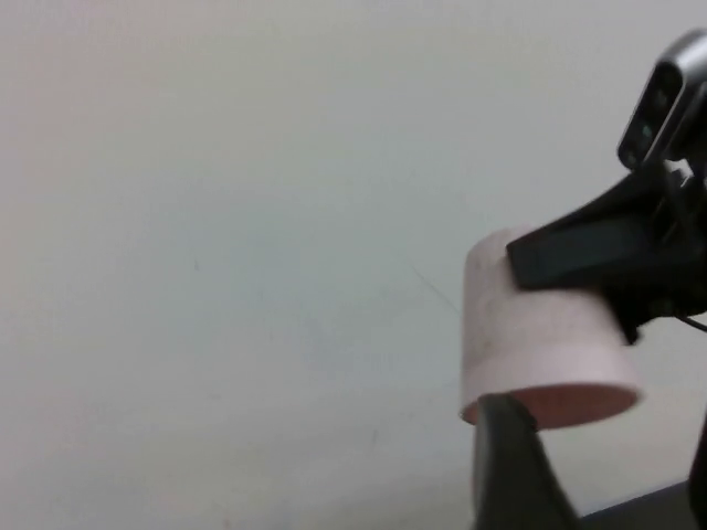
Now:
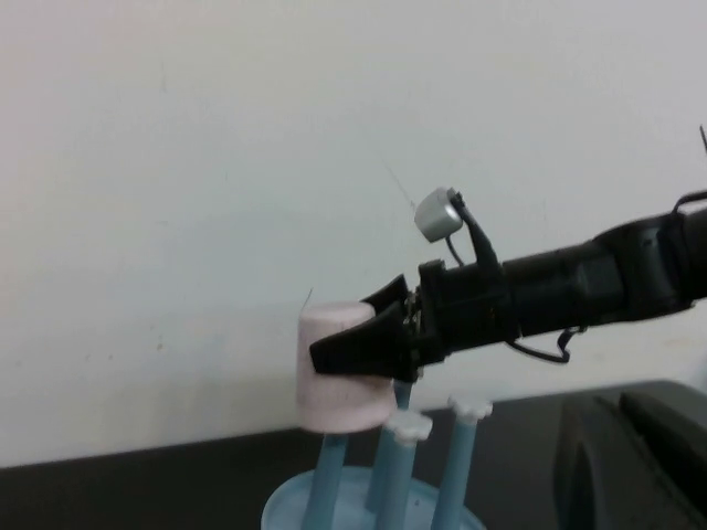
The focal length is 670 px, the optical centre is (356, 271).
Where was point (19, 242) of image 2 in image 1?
[66, 447]
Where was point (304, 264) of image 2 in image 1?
[357, 409]
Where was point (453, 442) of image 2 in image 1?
out of view
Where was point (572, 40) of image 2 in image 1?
[593, 130]
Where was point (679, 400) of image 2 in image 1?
out of view
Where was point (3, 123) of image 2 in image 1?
[38, 332]
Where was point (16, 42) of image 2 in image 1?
[41, 253]
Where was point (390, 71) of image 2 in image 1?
[411, 200]
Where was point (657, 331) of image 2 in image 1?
out of view
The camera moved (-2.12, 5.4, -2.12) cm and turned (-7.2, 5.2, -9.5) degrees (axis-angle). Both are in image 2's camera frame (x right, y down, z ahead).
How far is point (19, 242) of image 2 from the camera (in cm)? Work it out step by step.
Match in image 1: (66, 447)
Lens distortion: small
With the camera's turn undone = (66, 447) rotated by (7.2, -5.2, 9.5) degrees = (-21, 310)
Disparity in y = 310 - 242 = 68 px
Pixels from centre = 310 - 271 = 39 px
Depth = (focal length × move down - pixels from centre × move ahead) / disparity = (670 × 5.4 - 39 × (-2.12)) / 68 = (3618 - (-82.68)) / 68 = 3700.68 / 68 = 54.4 cm
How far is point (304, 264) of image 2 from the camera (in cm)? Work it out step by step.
Match in image 1: (357, 409)
Lens distortion: small
With the camera's turn undone = (357, 409) rotated by (7.2, -5.2, 9.5) degrees = (281, 317)
Disparity in y = 317 - 264 = 53 px
Pixels from centre = 317 - 271 = 46 px
Depth = (focal length × move down - pixels from centre × move ahead) / disparity = (670 × 5.4 - 46 × (-2.12)) / 53 = (3618 - (-97.52)) / 53 = 3715.52 / 53 = 70.1 cm
